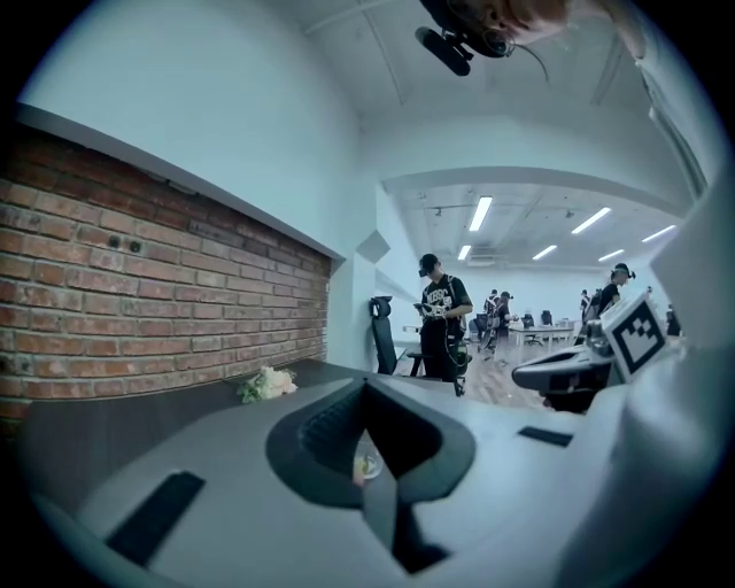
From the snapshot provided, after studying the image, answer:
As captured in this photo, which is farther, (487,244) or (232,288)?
(487,244)

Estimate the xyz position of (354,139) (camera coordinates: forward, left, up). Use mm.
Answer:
(1272, 108, 1418)

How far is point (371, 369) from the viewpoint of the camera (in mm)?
1396

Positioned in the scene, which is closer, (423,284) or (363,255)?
(363,255)

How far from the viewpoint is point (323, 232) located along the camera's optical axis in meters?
0.942

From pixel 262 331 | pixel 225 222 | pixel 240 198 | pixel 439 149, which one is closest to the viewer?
pixel 240 198

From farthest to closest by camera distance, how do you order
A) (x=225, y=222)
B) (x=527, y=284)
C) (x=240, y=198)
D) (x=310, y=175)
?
(x=527, y=284)
(x=310, y=175)
(x=225, y=222)
(x=240, y=198)

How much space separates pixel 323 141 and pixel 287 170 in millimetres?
462

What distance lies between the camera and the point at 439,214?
3029mm

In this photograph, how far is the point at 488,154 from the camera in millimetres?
912

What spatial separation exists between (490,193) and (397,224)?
1805mm

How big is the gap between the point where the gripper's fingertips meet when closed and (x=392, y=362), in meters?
1.304

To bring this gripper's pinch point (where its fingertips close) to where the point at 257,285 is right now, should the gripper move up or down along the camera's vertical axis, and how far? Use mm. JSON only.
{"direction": "up", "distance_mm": 94}

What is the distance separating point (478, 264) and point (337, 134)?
15.396ft

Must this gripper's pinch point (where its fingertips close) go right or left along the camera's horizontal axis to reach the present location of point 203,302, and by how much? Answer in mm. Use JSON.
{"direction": "left", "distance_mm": 581}

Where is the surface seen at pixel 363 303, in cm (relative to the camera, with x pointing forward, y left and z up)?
(128.7, 2.0, -7.0)

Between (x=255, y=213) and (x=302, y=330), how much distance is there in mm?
658

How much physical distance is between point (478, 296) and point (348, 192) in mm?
4467

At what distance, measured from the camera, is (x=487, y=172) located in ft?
3.226

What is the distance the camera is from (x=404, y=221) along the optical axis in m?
3.233

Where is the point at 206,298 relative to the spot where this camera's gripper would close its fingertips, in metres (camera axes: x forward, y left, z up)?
(0.379, 0.577, 0.041)

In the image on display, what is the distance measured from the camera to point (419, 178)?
119.7 cm

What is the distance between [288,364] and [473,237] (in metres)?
4.945

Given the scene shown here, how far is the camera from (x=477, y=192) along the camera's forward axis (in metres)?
2.462

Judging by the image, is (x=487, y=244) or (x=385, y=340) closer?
(x=385, y=340)

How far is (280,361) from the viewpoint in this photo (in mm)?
800

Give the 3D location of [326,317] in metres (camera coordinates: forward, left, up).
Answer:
(1.186, 0.275, -0.161)
